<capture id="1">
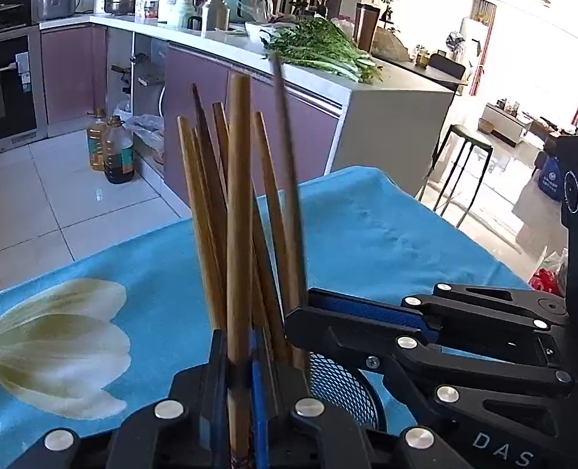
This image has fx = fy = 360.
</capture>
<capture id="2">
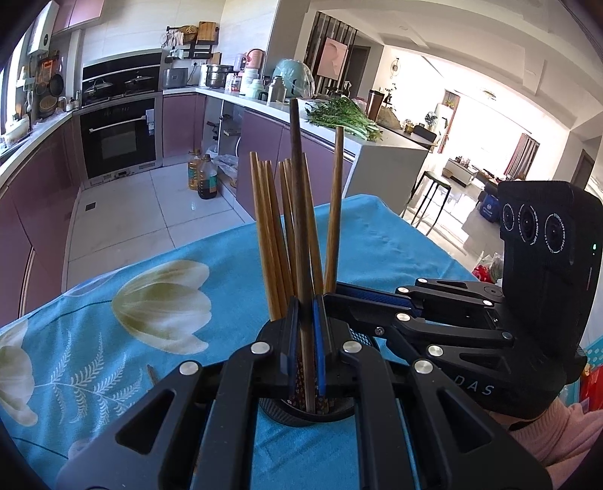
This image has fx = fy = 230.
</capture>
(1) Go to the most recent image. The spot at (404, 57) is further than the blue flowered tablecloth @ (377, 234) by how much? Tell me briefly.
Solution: Around 10ft deeper.
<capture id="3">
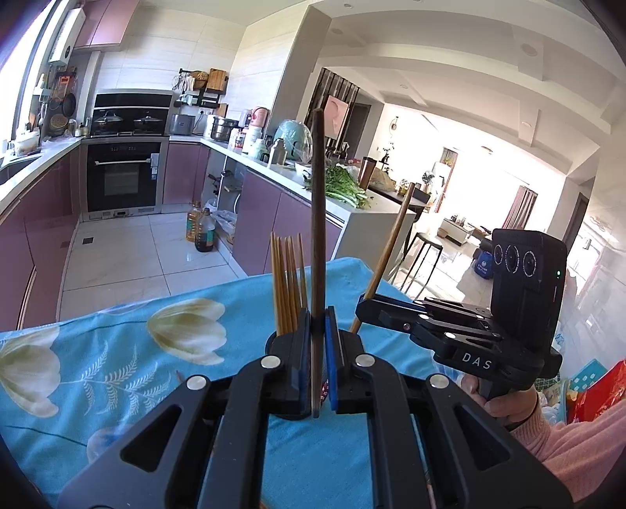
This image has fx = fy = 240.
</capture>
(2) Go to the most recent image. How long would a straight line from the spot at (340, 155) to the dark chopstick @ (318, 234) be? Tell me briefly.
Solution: Looks like 9ft.
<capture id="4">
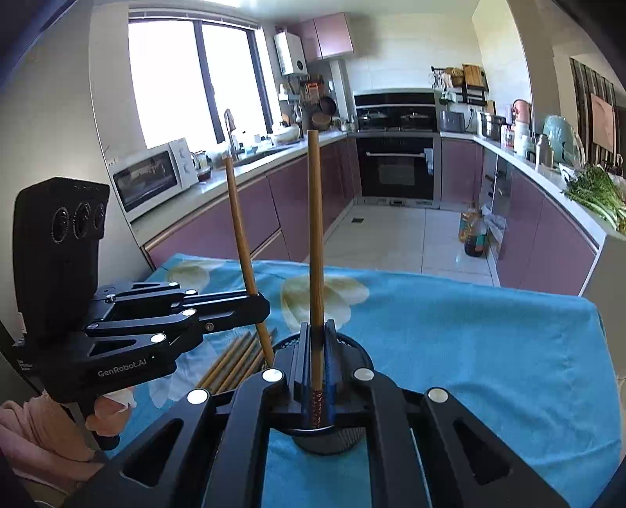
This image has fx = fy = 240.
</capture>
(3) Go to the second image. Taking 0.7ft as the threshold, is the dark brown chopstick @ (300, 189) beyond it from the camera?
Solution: no
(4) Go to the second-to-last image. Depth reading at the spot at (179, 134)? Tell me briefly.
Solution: I'd say 6ft.
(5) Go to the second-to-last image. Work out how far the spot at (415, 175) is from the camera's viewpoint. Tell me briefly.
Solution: It's roughly 17ft from the lens.
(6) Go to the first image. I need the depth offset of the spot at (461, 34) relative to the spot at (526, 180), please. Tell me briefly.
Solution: Approximately 4ft.
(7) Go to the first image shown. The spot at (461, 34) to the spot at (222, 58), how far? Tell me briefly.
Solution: Looks like 19ft.
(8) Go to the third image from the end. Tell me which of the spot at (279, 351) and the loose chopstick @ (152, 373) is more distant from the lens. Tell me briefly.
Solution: The loose chopstick @ (152, 373), I'd say.
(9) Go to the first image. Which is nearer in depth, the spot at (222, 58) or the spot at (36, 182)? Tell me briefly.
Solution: Going with the spot at (222, 58).
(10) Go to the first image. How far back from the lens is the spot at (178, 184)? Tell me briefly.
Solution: It's 5ft away.
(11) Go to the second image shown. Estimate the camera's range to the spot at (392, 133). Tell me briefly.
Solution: It's 3ft away.
